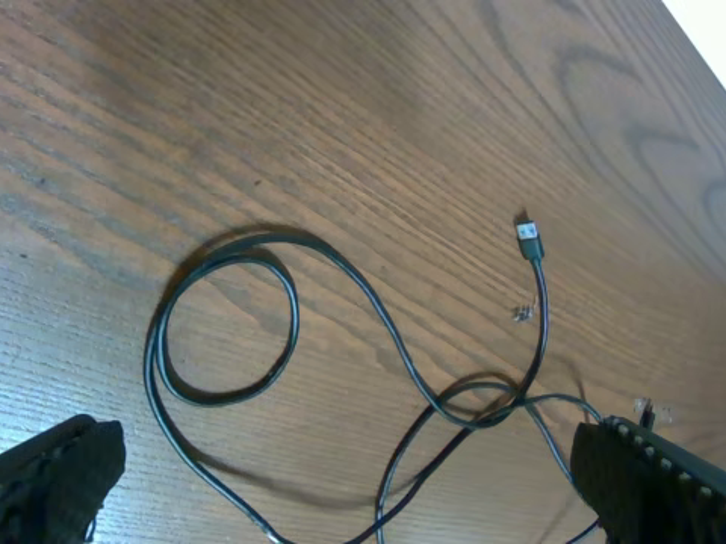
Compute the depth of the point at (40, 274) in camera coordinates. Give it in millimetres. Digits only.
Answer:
208
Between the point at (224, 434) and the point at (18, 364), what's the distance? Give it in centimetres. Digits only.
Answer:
10.4
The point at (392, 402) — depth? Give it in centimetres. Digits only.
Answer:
32.0
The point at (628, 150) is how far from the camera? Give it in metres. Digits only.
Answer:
0.406
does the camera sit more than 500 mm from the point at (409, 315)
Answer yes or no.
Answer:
no
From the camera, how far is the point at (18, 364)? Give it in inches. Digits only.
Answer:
8.2
